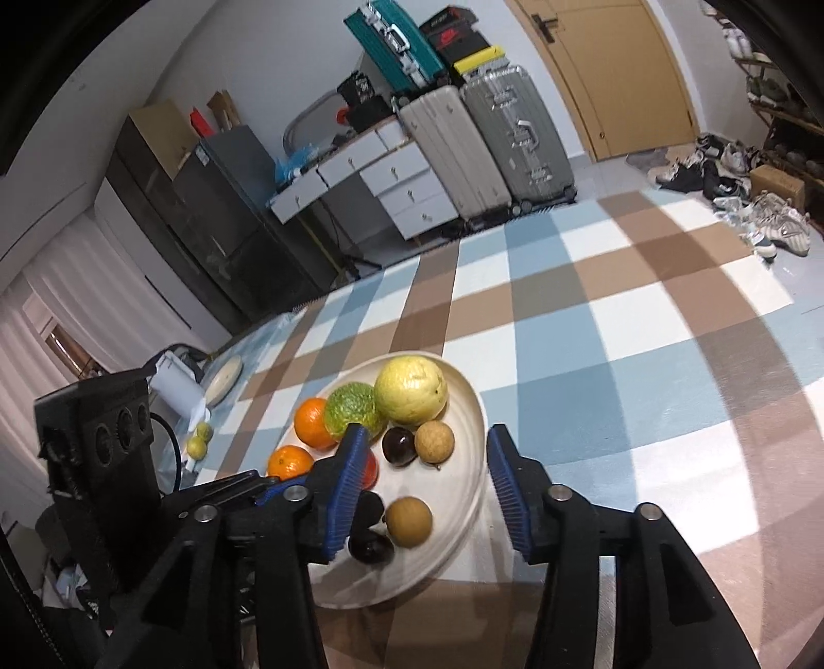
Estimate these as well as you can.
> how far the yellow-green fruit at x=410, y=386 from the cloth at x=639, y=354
Straight line: 15.1 centimetres.
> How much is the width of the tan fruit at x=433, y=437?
Best guess: 2.4 centimetres.
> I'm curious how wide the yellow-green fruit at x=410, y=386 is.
That'd be about 4.8 centimetres.
